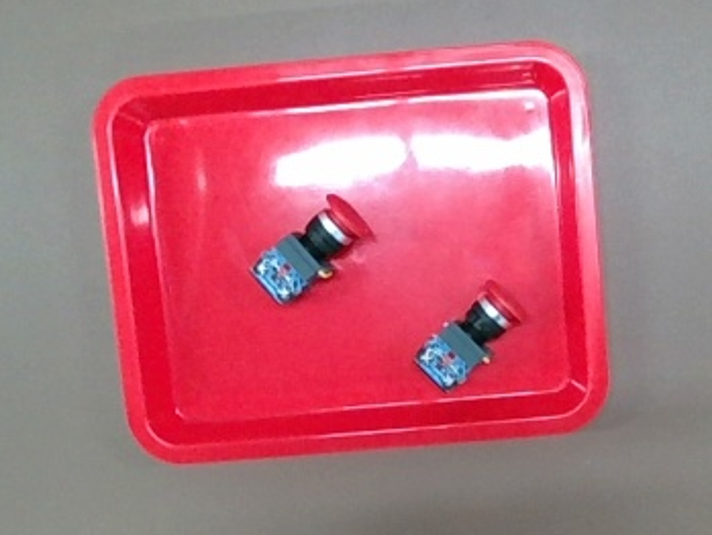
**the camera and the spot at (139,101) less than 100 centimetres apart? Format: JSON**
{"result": true}

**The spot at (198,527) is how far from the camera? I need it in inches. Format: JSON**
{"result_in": 23.2}

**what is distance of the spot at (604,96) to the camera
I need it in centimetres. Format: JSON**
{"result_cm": 53.8}

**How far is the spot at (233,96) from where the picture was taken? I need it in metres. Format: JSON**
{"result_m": 0.558}

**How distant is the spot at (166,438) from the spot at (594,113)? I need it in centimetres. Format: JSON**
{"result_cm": 37.2}

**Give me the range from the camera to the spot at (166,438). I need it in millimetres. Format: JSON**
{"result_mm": 565}

